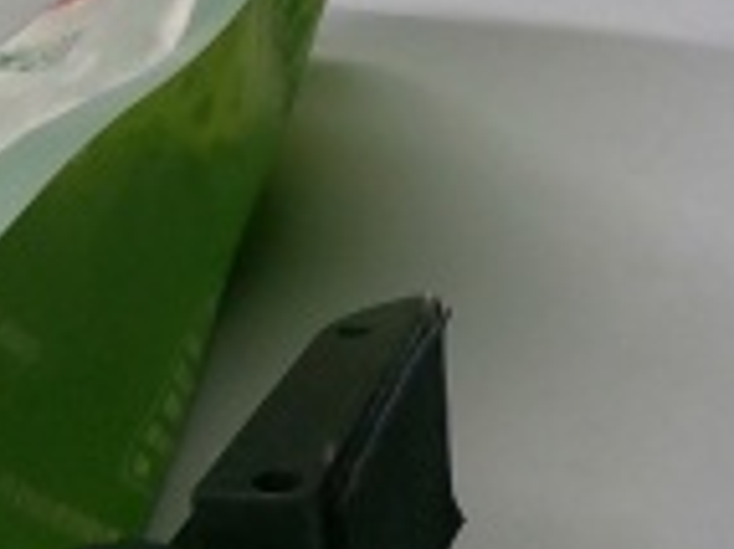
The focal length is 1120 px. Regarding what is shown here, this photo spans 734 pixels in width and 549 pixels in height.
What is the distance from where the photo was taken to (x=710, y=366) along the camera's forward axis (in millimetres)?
176

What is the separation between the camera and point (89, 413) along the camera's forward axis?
0.159 metres

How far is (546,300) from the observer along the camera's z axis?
0.195m

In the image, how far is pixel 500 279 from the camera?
0.201 meters

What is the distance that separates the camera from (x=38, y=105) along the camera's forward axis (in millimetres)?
115

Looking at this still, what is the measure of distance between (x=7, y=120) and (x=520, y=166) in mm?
127

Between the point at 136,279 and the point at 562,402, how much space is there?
66 mm

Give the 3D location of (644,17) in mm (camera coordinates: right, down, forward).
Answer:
(64, -60, 255)

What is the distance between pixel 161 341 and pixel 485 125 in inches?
3.63

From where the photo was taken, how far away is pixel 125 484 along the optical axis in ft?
0.559

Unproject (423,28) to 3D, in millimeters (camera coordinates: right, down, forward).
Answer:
(14, -57, 268)

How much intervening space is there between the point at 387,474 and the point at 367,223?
0.455 feet

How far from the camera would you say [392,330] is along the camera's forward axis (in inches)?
3.77

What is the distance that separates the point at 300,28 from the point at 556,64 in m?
0.072

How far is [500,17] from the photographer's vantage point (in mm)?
265

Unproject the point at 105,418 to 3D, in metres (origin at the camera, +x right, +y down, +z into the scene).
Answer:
(-0.034, 0.020, 0.163)

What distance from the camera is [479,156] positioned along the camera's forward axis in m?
0.228
